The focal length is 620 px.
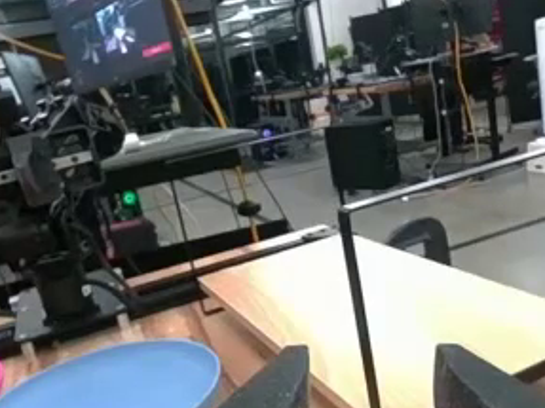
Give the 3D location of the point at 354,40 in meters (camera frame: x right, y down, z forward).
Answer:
(0.646, -1.257, 4.875)

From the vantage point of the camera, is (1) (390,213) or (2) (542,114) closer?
(1) (390,213)

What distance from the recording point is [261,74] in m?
4.873

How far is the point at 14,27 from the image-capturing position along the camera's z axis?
4.602 m

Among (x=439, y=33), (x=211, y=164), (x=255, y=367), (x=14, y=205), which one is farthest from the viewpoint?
(x=439, y=33)

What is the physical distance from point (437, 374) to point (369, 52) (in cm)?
495.3

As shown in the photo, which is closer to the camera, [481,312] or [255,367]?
[481,312]

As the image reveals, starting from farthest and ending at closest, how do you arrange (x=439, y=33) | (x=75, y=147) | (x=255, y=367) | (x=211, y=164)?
(x=439, y=33)
(x=211, y=164)
(x=75, y=147)
(x=255, y=367)

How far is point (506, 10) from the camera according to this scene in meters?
4.766

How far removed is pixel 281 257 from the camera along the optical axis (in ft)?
2.312

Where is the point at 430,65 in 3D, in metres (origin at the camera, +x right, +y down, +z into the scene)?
(1.161, -1.006, 4.526)

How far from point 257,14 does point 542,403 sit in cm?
496.7

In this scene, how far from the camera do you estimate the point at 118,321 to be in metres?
0.722

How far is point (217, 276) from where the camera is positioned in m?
0.682

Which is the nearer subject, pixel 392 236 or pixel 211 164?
pixel 392 236

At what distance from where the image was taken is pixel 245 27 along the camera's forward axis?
4.831 meters

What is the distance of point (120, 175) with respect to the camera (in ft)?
4.201

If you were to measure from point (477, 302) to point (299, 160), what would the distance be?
482.6 centimetres

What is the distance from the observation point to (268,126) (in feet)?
16.294

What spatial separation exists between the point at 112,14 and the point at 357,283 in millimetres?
987

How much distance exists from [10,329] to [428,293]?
0.541 m

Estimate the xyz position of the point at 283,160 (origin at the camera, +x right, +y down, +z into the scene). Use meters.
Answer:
(0.108, -0.353, 5.197)

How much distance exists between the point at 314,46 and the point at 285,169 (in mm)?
997
